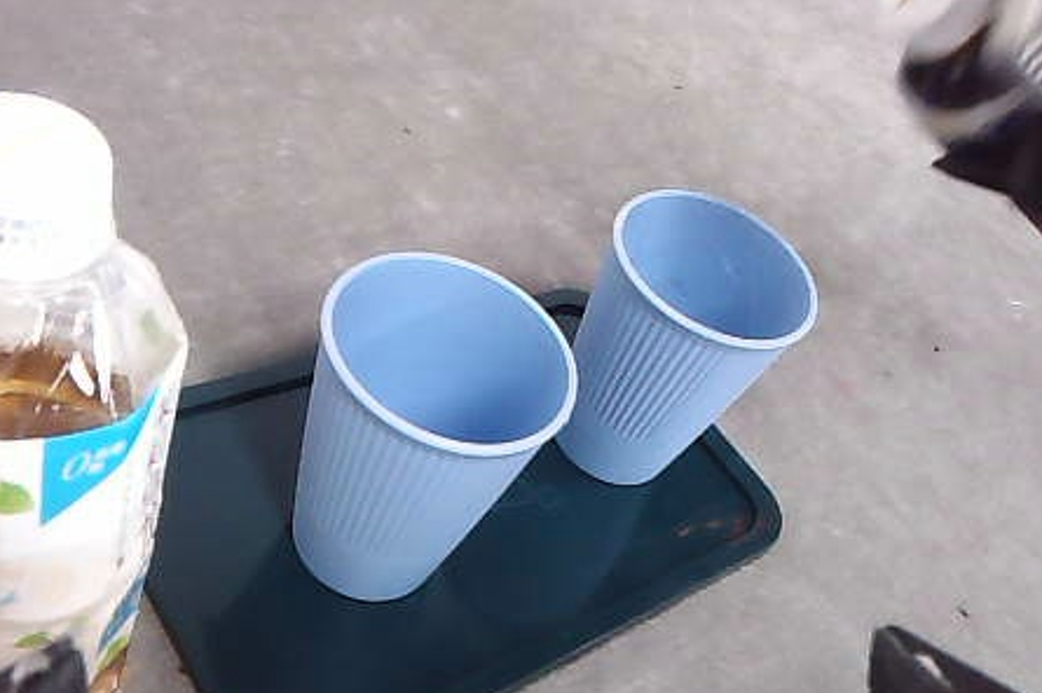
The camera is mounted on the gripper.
The estimated width of the blue cup seen at 446,378 is 0.074 meters.
Along its longest axis, the blue cup seen at 446,378 measures 0.118 meters.
Looking through the camera, the tray seen at 319,682 is about 0.364 meters away.
